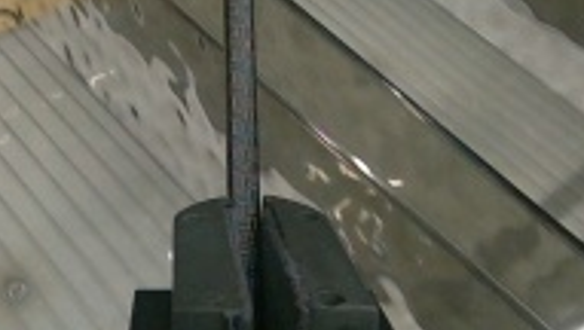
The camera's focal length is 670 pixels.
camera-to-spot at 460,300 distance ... 0.177m
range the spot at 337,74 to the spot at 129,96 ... 0.085m
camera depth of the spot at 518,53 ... 0.349m
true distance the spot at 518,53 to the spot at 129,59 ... 0.200m
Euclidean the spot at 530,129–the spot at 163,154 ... 0.170m
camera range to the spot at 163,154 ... 0.253m
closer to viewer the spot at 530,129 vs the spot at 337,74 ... the spot at 337,74
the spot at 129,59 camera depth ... 0.242m
